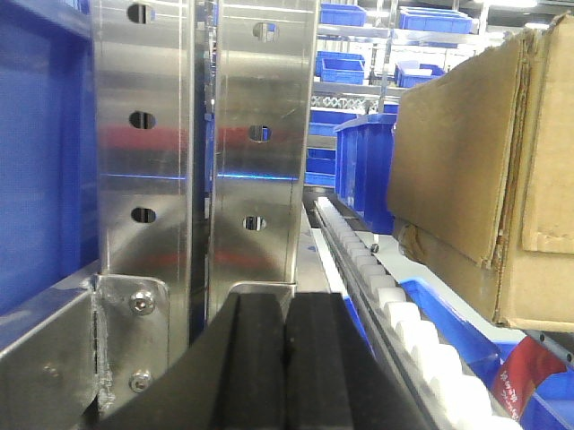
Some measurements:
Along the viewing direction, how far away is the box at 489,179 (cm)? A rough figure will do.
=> I'd estimate 31 centimetres.
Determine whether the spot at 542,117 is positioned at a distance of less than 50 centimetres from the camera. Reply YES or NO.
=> YES
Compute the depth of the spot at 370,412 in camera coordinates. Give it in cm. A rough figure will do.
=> Maybe 7 centimetres.
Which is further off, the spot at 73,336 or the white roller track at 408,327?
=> The white roller track at 408,327 sits farther back.
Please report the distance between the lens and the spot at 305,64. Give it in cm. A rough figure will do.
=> Roughly 21 centimetres.
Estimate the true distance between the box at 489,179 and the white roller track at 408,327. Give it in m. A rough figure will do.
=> About 0.12 metres.
